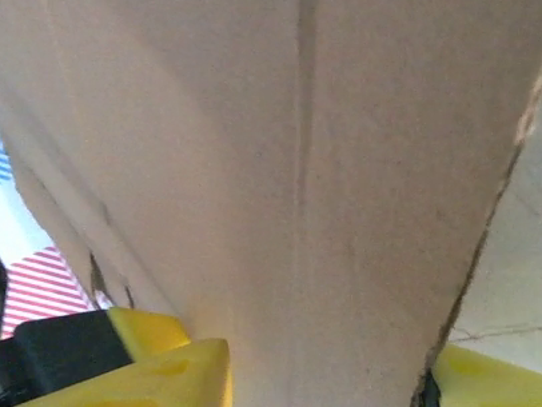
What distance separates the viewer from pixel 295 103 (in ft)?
0.300

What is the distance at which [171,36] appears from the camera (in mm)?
122

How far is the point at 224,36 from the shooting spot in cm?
10.2

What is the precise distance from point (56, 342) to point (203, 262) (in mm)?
84

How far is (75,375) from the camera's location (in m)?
0.210

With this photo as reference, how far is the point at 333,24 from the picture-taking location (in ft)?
0.245

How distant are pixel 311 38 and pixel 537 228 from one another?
0.149ft

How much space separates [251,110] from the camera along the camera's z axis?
10.6 cm

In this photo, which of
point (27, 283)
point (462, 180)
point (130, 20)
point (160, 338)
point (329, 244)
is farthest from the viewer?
point (27, 283)

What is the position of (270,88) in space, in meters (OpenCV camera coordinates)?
(0.000, -0.021, 0.096)

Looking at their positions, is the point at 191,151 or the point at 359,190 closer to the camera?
the point at 359,190

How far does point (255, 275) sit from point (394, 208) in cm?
6.8

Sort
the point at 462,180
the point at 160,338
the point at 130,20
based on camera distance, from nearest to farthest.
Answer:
the point at 462,180 < the point at 130,20 < the point at 160,338

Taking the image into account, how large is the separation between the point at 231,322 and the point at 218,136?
77 millimetres

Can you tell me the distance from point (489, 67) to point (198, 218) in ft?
0.376

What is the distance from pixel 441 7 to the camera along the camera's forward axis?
5.9 cm

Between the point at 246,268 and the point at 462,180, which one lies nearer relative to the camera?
the point at 462,180

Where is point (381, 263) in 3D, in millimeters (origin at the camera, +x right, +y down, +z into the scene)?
(19, 10, 90)

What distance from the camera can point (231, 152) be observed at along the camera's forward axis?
122mm

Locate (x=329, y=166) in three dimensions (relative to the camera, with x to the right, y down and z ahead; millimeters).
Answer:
(10, -7, 91)

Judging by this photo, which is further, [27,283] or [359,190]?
[27,283]

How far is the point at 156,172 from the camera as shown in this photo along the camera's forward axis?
174mm

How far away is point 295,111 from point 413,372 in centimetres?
5.2
